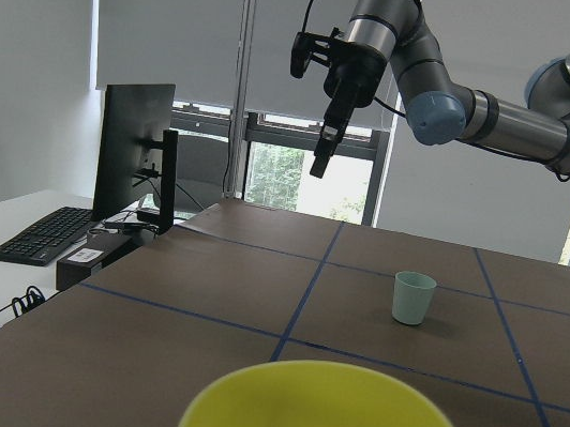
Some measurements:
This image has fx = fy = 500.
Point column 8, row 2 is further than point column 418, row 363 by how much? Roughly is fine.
1.4 metres
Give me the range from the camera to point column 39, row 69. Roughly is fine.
2.4 metres
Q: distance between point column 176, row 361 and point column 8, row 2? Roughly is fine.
2.1 metres
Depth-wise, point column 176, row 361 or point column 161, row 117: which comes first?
point column 176, row 361
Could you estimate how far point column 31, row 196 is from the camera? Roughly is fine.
1.7 metres
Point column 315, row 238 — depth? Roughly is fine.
1.4 metres
